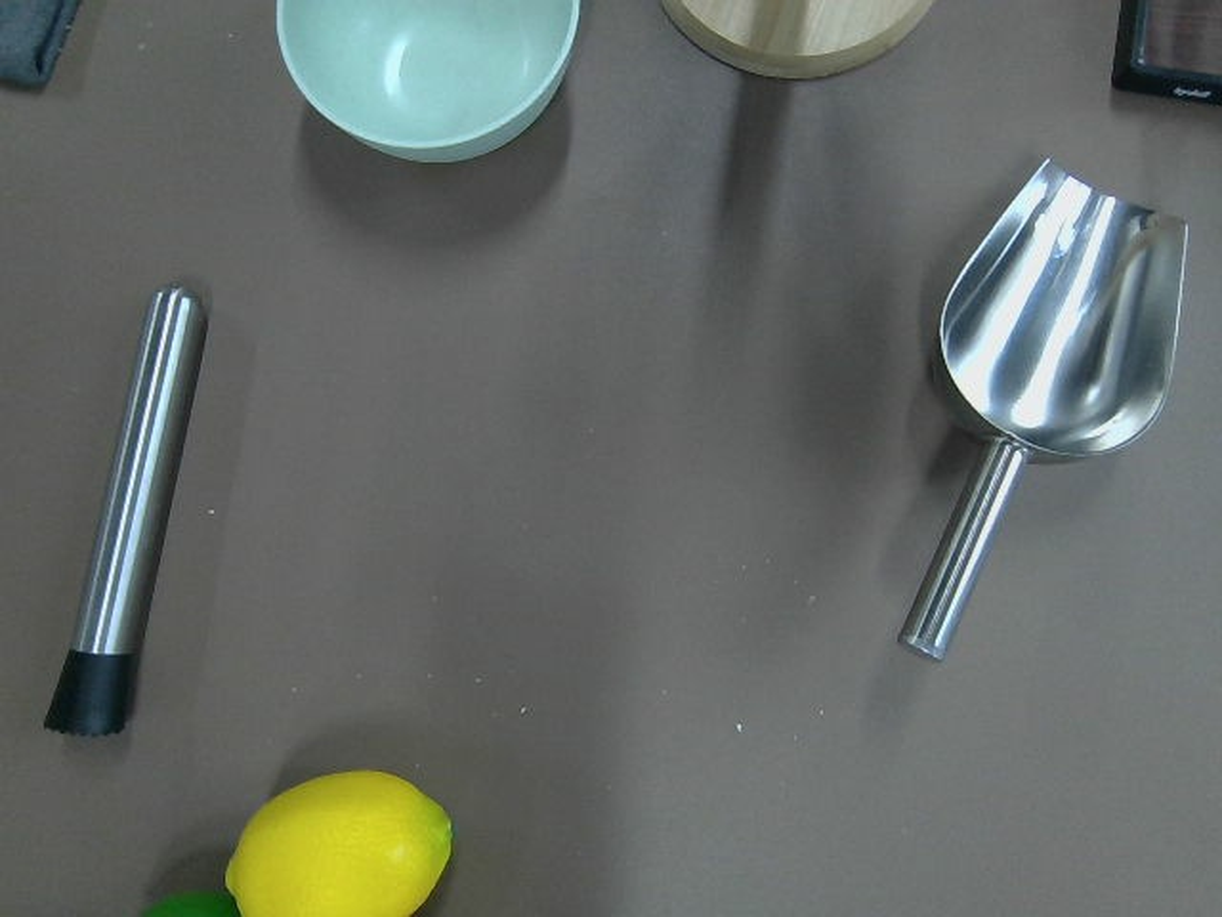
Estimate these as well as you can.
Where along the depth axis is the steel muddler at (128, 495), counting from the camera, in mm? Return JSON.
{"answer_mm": 403}
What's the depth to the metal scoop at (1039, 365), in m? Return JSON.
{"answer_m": 0.384}
